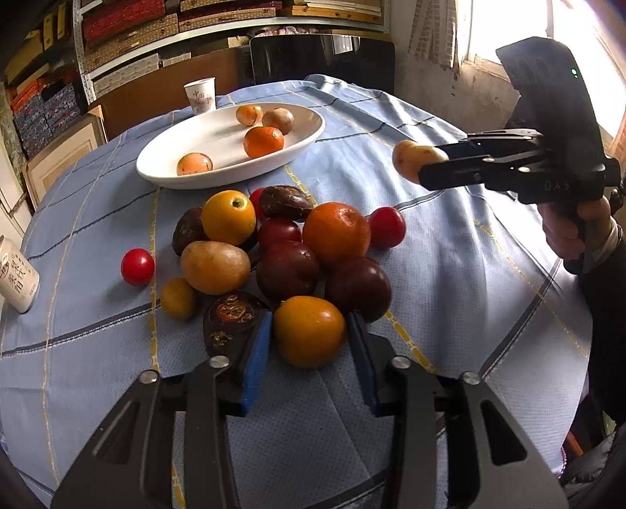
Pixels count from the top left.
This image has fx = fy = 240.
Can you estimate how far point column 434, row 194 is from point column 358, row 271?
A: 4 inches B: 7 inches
B
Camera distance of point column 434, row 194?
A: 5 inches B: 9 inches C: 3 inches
B
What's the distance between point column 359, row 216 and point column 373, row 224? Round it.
1 inch.
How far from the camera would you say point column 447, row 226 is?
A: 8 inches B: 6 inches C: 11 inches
A
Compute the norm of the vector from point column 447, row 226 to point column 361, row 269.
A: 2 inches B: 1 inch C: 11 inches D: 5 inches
D
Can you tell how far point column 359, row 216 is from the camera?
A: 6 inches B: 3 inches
A
